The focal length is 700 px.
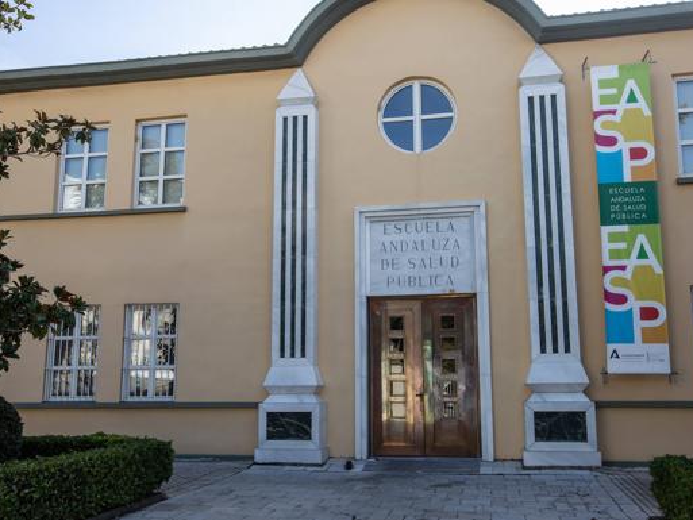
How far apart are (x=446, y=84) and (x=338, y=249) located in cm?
321

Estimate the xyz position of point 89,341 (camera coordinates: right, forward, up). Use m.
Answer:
(-4.42, 12.25, -1.40)

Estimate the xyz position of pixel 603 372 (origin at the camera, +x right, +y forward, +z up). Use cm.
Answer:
(375, 1011, -164)

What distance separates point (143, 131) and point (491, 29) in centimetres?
635

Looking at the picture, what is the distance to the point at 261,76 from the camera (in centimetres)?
1220

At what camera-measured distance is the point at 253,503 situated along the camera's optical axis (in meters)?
8.30

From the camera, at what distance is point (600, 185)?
34.2 ft

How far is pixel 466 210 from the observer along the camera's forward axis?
430 inches

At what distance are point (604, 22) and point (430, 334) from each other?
555 cm

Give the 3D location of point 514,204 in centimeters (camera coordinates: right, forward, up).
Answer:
(261, 1081, 86)

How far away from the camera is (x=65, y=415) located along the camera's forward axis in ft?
39.6

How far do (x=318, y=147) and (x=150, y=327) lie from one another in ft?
13.8

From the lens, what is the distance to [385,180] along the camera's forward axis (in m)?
11.3

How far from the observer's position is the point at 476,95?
11195mm

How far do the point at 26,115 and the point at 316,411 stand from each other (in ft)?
26.1

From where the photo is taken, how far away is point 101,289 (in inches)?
484

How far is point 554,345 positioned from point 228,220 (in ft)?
18.6

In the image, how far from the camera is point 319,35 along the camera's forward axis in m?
11.9
